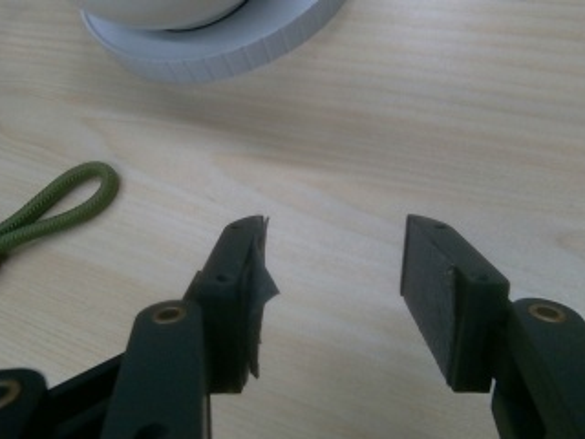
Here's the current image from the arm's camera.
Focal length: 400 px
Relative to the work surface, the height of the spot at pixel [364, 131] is 0 mm.
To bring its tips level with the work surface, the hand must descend 49 mm.
